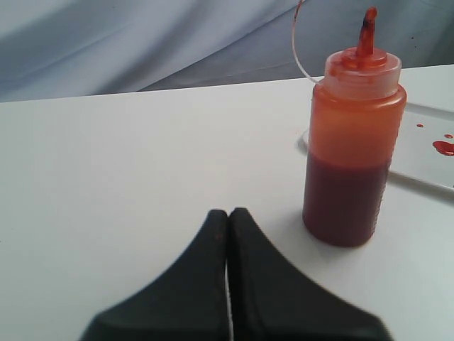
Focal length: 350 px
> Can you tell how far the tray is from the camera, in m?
~0.451 m
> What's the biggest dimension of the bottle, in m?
~0.194 m
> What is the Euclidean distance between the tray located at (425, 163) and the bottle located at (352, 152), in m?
~0.225 m
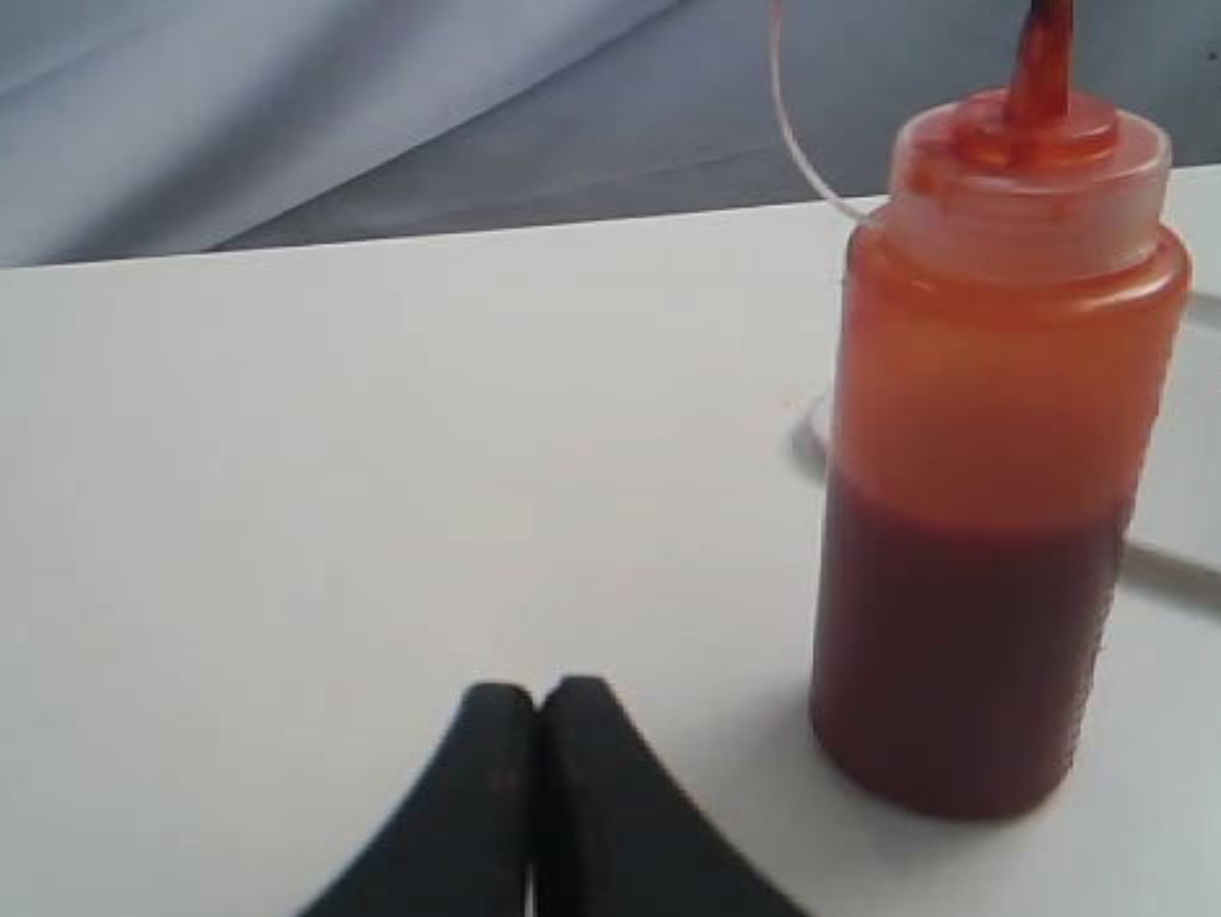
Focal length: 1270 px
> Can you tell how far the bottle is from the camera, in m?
~0.278 m
